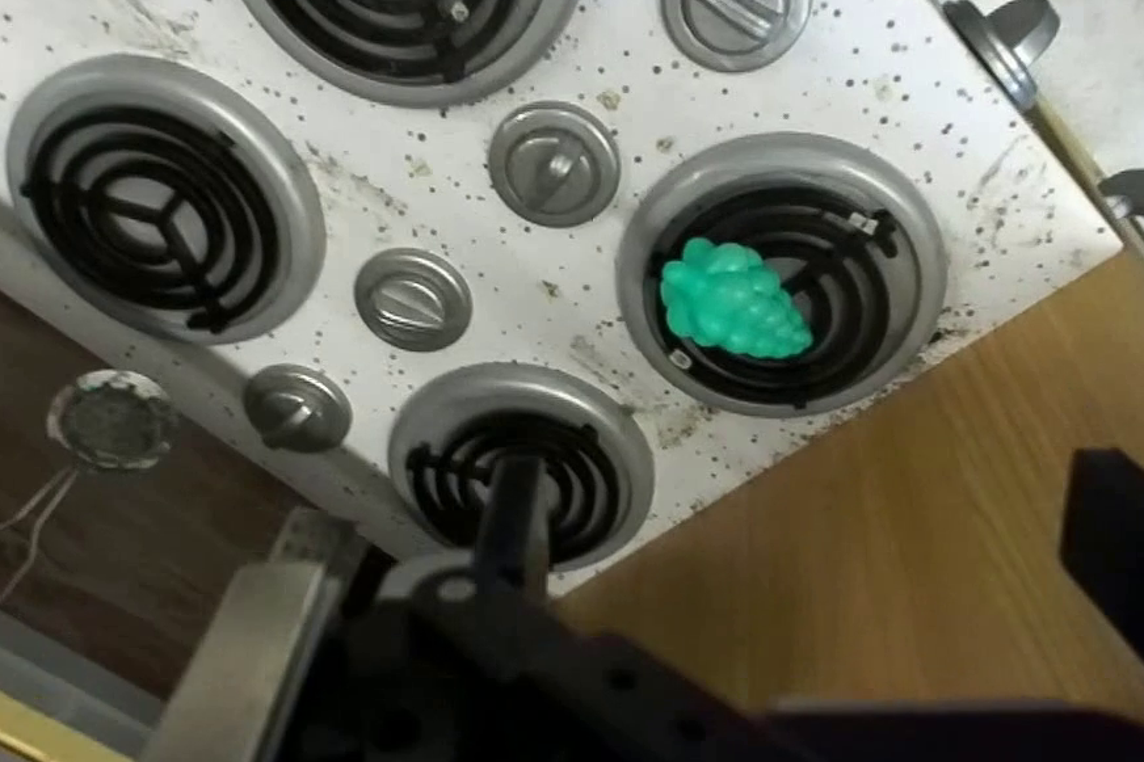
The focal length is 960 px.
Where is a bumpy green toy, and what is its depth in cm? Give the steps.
Pixel: (734, 299)
Edge pixels: (659, 288), (799, 310)
Span in pixels = sqrt((799 - 659)^2 + (310 - 288)^2) = 142 px
True span: about 5.5 cm
Depth = focal length * true span / span in pixels = 960 * 5.5 / 142 = 37.2 cm
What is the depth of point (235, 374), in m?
0.466
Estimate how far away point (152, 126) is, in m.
0.382
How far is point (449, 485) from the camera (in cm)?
47.5
